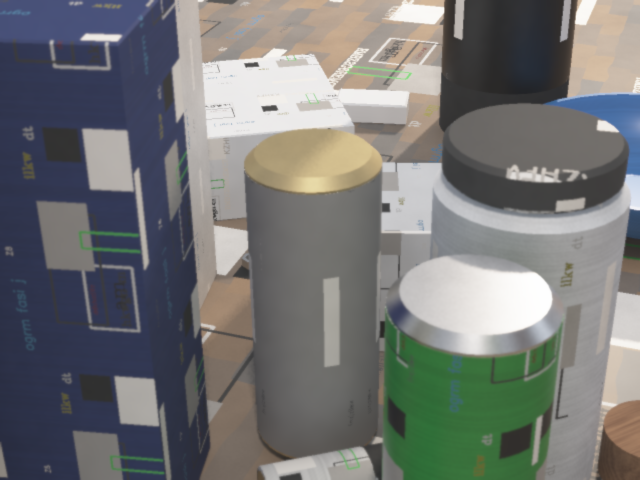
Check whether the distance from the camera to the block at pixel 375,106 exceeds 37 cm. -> yes
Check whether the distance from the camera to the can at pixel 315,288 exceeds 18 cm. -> yes
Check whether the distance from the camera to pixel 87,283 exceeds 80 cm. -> no
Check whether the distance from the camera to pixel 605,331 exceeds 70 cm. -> no
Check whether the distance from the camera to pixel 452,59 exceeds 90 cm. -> no
